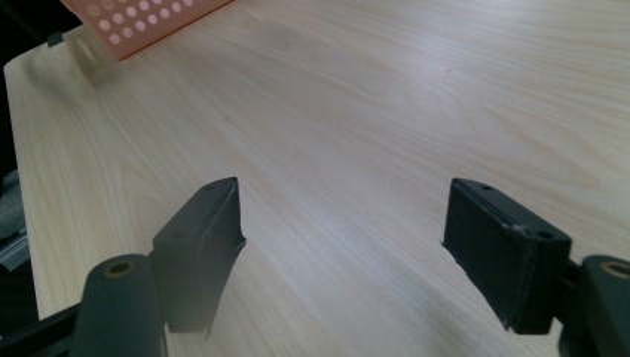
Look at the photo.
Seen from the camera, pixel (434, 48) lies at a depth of 0.24 meters.
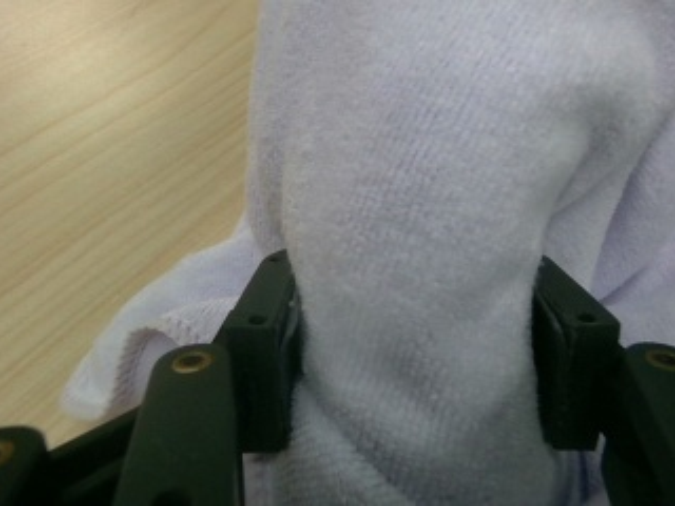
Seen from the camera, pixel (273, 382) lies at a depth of 0.08 meters.
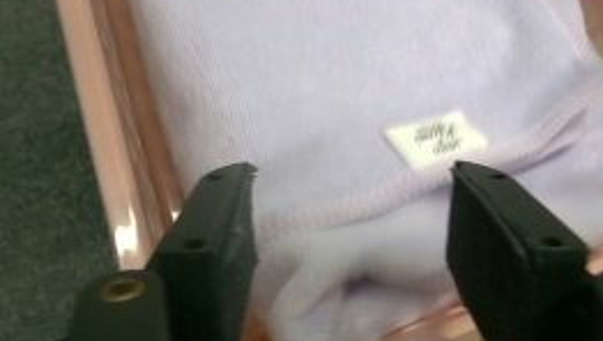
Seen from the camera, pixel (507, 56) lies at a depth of 0.19 meters.
